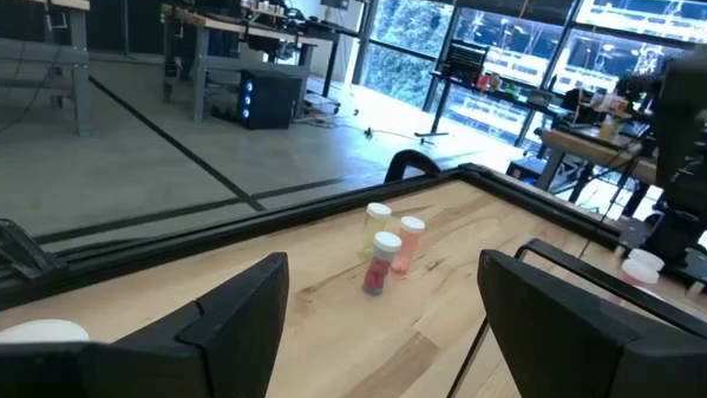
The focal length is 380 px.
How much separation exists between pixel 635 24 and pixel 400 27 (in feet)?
6.708

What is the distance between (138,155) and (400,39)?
292.4 centimetres

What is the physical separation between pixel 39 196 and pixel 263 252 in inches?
67.72

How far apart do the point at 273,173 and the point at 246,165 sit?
0.172 m

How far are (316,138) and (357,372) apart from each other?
2927mm

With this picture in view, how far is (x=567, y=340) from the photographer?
6.9 cm

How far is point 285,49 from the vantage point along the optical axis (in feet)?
10.357

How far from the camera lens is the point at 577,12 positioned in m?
3.268

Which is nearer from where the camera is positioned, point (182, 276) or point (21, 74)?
point (182, 276)

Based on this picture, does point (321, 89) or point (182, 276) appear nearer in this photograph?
point (182, 276)

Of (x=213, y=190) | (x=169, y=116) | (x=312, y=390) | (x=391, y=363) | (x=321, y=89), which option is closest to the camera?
(x=312, y=390)

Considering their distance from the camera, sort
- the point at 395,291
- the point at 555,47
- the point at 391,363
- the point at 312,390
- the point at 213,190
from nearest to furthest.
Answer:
the point at 312,390 → the point at 391,363 → the point at 395,291 → the point at 213,190 → the point at 555,47

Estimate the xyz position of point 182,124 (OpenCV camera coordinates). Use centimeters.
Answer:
(-122.9, -53.3, 271.7)

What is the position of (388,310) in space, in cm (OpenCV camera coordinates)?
(3.4, 10.7, 36.7)

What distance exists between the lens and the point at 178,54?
128.04 inches

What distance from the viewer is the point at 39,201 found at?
155.8 cm

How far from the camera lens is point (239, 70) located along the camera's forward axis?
9.571 feet

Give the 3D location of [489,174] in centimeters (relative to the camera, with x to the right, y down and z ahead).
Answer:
(28.7, -5.2, 81.3)

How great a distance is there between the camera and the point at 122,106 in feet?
9.257

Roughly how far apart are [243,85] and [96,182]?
1.439m

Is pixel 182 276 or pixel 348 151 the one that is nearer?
pixel 182 276

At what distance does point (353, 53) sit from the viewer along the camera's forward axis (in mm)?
4333

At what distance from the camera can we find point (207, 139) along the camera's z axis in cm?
257.0
